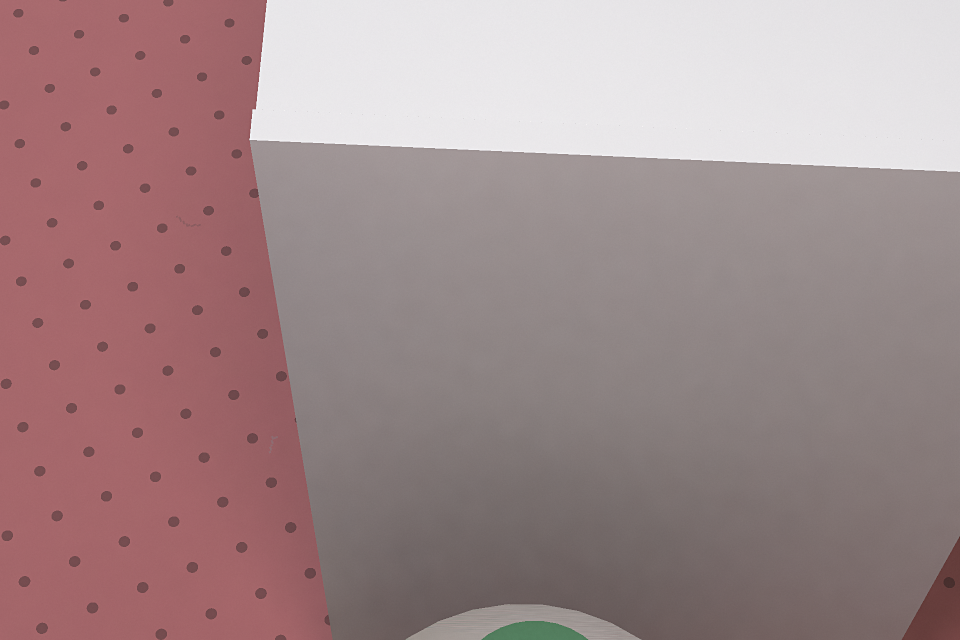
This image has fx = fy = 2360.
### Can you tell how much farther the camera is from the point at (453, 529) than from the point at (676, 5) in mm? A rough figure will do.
160

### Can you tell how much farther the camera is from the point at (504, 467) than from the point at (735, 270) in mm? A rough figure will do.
97

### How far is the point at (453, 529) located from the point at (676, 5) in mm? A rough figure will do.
198

